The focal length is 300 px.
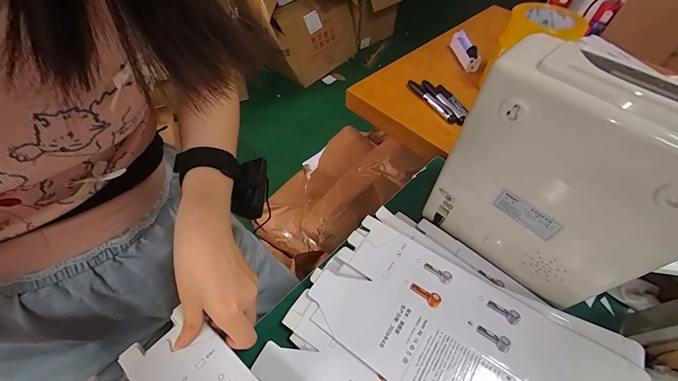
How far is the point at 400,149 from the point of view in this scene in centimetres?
103.0

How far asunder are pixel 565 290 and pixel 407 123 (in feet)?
1.09

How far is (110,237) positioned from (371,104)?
0.44m

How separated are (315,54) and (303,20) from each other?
7.96 inches

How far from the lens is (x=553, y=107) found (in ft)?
0.71

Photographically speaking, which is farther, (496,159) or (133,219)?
(496,159)

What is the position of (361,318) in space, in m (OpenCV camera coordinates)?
(0.023, 0.131, 0.305)

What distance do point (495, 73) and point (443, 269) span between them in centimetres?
20.2

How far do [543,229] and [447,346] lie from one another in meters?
0.14

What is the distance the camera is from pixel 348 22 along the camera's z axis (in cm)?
186.4

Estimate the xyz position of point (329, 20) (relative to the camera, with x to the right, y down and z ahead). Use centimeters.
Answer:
(-5.9, -103.0, 180.2)

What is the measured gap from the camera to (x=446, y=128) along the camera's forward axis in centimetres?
51.7

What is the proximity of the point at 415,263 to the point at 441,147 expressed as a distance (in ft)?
0.75

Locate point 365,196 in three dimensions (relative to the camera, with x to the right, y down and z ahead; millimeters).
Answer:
(85, 18, 957)

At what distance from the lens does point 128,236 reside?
12.09 inches

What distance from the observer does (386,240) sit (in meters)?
0.35

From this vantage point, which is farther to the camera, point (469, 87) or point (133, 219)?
point (469, 87)

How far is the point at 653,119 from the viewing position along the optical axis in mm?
189

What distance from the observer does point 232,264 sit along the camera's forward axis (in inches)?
10.49

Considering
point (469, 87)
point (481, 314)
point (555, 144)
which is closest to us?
point (555, 144)

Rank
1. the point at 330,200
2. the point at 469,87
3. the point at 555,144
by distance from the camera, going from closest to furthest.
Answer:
1. the point at 555,144
2. the point at 469,87
3. the point at 330,200

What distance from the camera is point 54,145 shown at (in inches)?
7.44

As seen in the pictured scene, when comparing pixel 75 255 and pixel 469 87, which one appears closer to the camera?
pixel 75 255
